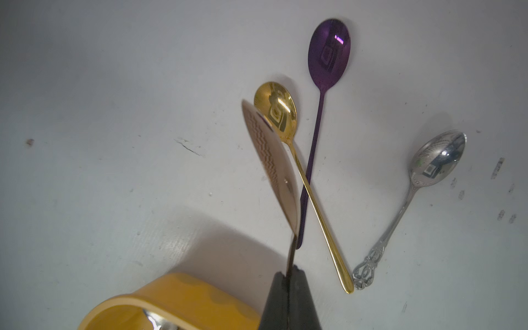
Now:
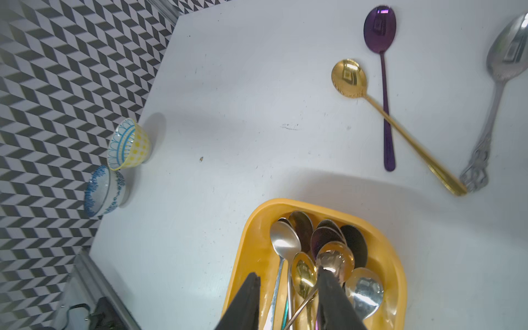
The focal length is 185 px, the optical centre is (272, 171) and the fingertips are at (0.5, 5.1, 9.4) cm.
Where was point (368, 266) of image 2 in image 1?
out of view
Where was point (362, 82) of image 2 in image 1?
[291, 130]
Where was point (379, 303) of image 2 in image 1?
out of view
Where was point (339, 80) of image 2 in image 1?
[263, 115]
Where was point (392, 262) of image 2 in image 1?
out of view
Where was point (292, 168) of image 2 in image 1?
[184, 209]
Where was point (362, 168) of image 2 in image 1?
[268, 235]
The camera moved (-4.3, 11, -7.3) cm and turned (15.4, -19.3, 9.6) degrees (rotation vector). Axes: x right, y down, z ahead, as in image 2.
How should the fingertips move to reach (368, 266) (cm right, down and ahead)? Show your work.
Match in image 1: out of view, so can't triangulate
Depth by eye ~ 19.0 cm
Right of the camera ~ 9.8 cm
Down from the camera ~ 9.1 cm
From the fingertips = (right, down, depth) - fingertips = (9.8, 9.1, 19.0) - (0.5, 5.1, 9.4) = (9.3, 4.0, 9.6) cm
Between the fingers? no
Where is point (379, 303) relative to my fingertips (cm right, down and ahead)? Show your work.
Match in image 1: out of view, so can't triangulate
Depth by eye ~ 15.5 cm
Right of the camera ~ 8.9 cm
Down from the camera ~ 10.3 cm
From the fingertips = (right, down, depth) - fingertips = (8.9, 10.3, 15.5) - (0.5, 5.1, 9.4) = (8.4, 5.2, 6.1) cm
Between the fingers? no
